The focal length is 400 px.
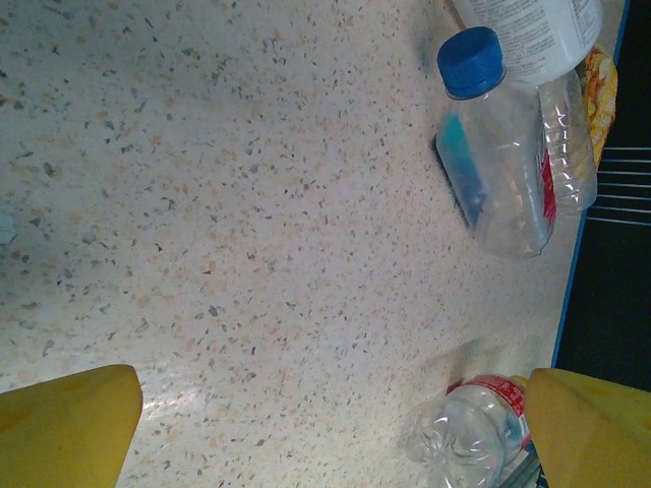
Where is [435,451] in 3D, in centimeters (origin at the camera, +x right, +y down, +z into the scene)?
(7.4, 14.0, 26.4)

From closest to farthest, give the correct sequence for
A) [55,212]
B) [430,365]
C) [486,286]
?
[55,212] < [430,365] < [486,286]

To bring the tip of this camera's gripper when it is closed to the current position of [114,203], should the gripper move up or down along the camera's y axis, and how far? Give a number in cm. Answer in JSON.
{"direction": "up", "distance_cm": 4.7}

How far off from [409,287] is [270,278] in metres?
0.116

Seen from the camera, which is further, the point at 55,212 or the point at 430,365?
the point at 430,365

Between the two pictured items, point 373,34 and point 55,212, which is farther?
point 373,34

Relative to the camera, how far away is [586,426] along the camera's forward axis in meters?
0.072

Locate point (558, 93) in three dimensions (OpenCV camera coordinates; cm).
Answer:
(17.6, -11.4, 29.6)

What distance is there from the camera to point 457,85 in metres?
0.201

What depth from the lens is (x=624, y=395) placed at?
74 mm

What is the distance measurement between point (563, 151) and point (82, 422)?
356 mm

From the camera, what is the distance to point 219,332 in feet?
0.517

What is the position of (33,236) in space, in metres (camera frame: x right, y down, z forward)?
(-0.081, -0.002, 0.109)

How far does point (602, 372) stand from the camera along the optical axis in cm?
59.9

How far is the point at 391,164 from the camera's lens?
22.0 centimetres

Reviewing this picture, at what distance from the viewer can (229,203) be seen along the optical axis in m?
0.151

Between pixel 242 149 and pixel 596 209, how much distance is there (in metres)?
0.650

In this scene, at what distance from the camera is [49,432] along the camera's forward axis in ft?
0.215

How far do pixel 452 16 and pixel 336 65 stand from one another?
0.110 metres

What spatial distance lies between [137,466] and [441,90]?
247 millimetres

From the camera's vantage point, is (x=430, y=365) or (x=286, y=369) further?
(x=430, y=365)

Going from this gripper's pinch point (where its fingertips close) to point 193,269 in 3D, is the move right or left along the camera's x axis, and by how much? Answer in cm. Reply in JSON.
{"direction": "left", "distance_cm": 5.0}

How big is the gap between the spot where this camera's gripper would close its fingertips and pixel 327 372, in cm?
12.2

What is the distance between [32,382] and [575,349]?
71.0cm

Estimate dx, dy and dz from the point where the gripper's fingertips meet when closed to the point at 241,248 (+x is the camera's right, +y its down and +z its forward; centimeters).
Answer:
(-3.5, -3.2, 6.5)

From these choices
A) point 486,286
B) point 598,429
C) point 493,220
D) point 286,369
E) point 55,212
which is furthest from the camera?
point 486,286

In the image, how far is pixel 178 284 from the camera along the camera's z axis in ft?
0.465
